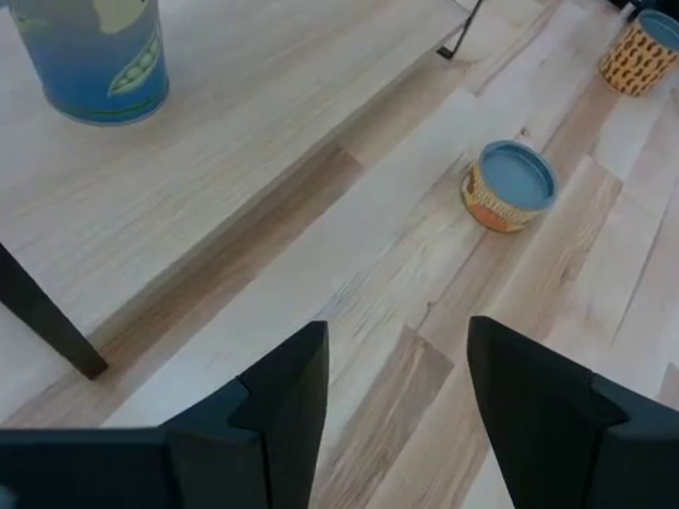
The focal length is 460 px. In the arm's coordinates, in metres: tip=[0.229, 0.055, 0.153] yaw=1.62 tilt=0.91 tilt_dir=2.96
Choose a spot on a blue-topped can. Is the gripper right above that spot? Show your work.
Blue-topped can: at (90, 36)
Where the gripper would land: (288, 444)
Error right in the image ≈ -0.121 m
Error up in the image ≈ 0.155 m
Image right, in the arm's axes = (cos(yaw), sin(yaw)) = (cos(1.62), sin(1.62)) = (-0.049, 0.999)
Image up, in the arm's axes = (-sin(yaw), cos(yaw)) = (-0.999, -0.049)
Move = error right · image right + error up · image up = -0.121 · (-0.049, 0.999) + 0.155 · (-0.999, -0.049) = (-0.149, -0.128) m
Goal = tip + move = (0.229, 0.055) + (-0.149, -0.128) = (0.080, -0.073) m
Distance to move = √((-0.149)² + (-0.128)²) = 0.196 m
Lined up (within 0.02 m)? 0.196 ≥ 0.02, so no
